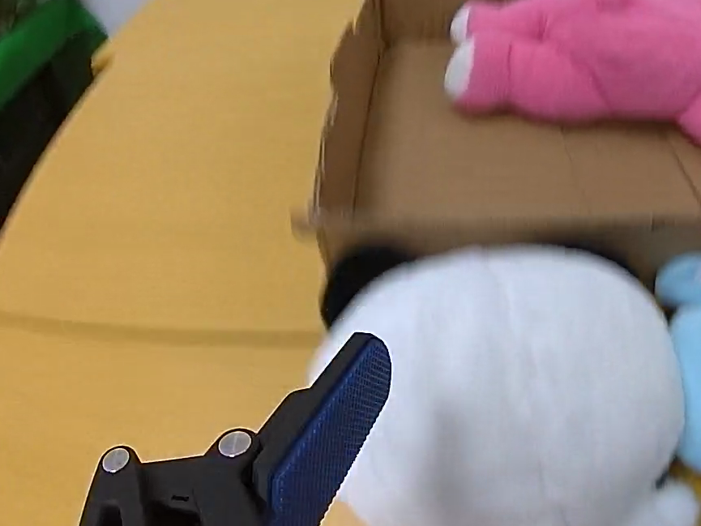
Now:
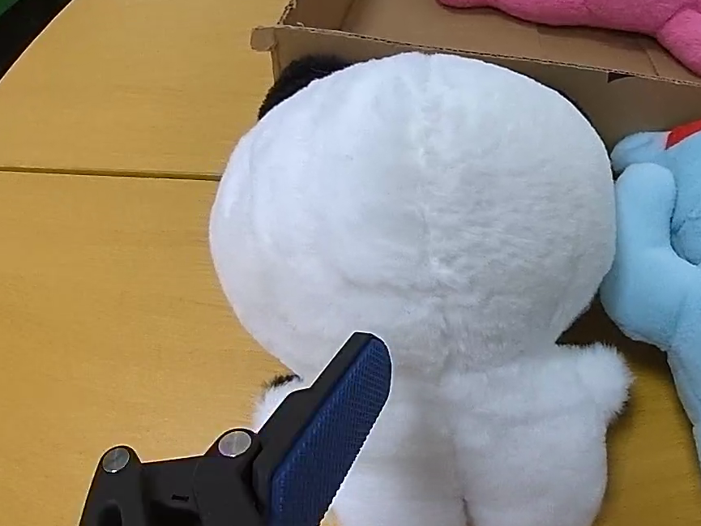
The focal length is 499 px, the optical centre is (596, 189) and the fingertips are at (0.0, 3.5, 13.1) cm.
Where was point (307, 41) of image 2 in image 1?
[355, 235]
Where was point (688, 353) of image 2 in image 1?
out of view
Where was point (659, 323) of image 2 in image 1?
out of view
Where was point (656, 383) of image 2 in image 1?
out of view
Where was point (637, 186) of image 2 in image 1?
[691, 338]
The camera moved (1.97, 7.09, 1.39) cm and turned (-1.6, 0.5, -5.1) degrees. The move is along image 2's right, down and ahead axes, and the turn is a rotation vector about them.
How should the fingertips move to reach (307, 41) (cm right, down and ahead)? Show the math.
Match in image 1: (355, 235)
Lens distortion: too large to triangulate
Depth ≈ 19.3 cm
Right of the camera ≈ -13.2 cm
Down from the camera ≈ -6.7 cm
From the fingertips = (right, down, depth) − fingertips = (-13.2, -6.7, 19.3) − (0.0, 3.5, 13.1) = (-13.2, -10.2, 6.2) cm
Would closing now pinch that exact spot? no
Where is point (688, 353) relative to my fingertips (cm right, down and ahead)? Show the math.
Match in image 1: out of view, so can't triangulate
Depth ≈ 18.3 cm
Right of the camera ≈ 3.5 cm
Down from the camera ≈ 6.3 cm
From the fingertips = (right, down, depth) − fingertips = (3.5, 6.3, 18.3) − (0.0, 3.5, 13.1) = (3.5, 2.8, 5.2) cm
Would closing now pinch that exact spot? no
